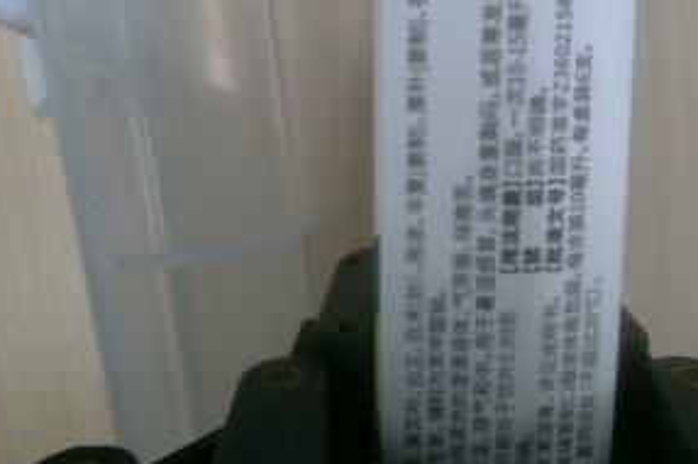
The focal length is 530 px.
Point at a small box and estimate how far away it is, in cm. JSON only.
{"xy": [501, 242], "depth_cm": 6.3}
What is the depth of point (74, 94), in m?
0.16
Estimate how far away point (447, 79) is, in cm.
6.0
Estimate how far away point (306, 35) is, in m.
0.16
